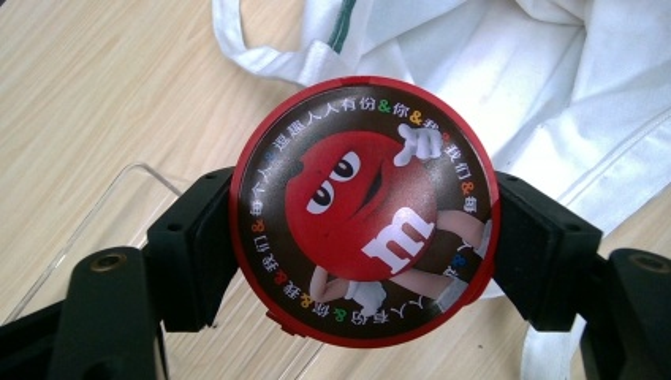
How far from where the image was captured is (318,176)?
7.7cm

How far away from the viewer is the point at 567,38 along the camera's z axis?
266 mm

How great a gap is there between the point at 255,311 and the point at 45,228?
0.195 meters

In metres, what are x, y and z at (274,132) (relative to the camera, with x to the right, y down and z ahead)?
(-0.014, -0.013, 0.078)

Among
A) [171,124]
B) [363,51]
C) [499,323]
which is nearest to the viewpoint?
[363,51]

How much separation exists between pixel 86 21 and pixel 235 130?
17.7 cm

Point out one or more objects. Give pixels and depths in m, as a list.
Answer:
- round red candy tin (364, 209): 0.077 m

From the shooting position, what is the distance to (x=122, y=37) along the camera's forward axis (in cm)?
30.2

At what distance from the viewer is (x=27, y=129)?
11.80 inches

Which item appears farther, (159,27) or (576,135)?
(159,27)

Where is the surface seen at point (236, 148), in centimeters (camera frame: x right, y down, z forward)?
(-8.1, -3.4, 28.0)

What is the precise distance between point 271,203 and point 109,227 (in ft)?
0.879

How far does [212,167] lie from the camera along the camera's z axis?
281 millimetres

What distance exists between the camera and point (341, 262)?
7.8 centimetres

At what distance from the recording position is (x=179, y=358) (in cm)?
26.5

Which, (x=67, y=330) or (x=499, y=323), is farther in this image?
(x=499, y=323)

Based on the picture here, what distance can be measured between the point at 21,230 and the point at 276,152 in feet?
1.093

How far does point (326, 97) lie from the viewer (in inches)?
2.97
